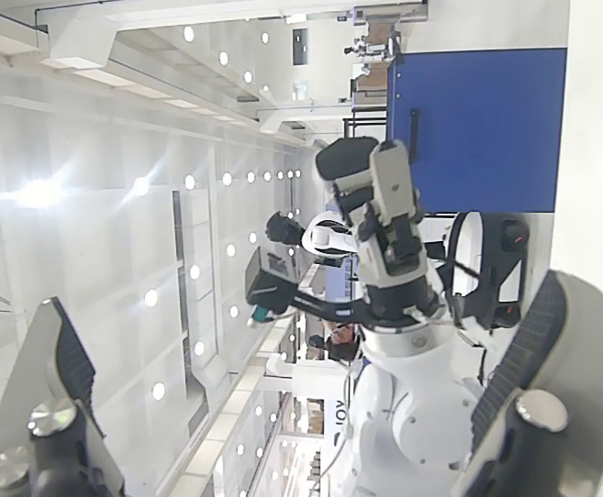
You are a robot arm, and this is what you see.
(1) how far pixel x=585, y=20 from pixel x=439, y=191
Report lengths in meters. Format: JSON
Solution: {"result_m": 0.70}
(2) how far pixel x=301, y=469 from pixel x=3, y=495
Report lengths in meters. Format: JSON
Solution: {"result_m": 6.41}
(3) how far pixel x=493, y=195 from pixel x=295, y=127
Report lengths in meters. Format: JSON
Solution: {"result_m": 5.76}
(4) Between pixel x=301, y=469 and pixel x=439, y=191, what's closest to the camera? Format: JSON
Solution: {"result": "pixel x=439, y=191"}
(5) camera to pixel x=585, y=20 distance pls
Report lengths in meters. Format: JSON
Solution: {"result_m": 0.58}
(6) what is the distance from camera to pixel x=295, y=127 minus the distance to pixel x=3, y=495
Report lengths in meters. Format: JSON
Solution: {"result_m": 6.67}
